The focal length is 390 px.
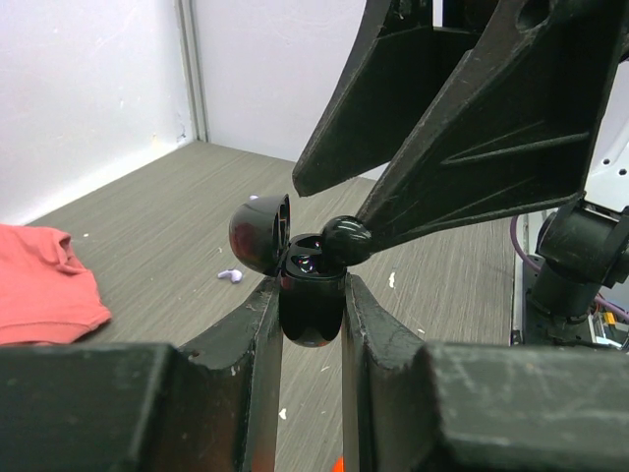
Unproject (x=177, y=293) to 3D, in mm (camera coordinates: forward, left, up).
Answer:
(479, 171, -69)

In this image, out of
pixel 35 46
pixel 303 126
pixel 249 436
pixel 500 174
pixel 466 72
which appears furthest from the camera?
pixel 303 126

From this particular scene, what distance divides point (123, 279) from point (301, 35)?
0.545m

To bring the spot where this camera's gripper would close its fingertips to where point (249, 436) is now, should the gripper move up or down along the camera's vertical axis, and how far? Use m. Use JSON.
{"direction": "down", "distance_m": 0.020}

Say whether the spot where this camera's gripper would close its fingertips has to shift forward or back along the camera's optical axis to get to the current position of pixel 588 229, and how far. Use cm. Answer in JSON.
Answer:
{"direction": "forward", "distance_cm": 23.2}

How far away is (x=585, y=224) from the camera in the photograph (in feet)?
1.260

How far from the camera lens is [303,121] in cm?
81.8

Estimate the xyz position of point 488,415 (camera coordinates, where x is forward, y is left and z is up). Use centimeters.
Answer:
(3.1, -1.4, -1.5)

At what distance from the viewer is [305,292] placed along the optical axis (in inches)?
4.39

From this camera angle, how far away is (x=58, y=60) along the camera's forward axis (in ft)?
1.997

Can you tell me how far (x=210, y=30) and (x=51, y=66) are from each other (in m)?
0.328

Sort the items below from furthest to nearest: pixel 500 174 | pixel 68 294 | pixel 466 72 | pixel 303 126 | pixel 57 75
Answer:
1. pixel 303 126
2. pixel 57 75
3. pixel 68 294
4. pixel 500 174
5. pixel 466 72

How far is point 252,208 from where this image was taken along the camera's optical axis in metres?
0.117

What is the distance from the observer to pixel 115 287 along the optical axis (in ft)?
1.583

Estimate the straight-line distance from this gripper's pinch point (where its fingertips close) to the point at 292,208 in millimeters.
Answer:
517

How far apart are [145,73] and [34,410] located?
34.21 inches

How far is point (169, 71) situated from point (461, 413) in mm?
924

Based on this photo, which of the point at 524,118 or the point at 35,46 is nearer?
the point at 524,118

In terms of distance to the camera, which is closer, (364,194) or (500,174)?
(500,174)

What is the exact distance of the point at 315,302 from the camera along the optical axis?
0.369ft

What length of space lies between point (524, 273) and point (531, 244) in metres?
0.101

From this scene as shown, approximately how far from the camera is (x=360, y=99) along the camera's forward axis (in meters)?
0.156

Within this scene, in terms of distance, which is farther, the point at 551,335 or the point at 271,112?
the point at 271,112

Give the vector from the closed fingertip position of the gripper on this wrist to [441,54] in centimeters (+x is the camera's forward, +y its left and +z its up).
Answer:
(1.3, -5.6, 9.5)

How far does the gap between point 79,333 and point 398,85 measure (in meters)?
0.399

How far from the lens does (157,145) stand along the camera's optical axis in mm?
837

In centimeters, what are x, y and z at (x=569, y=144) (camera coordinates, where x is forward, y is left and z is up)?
(12.3, -8.2, 3.0)
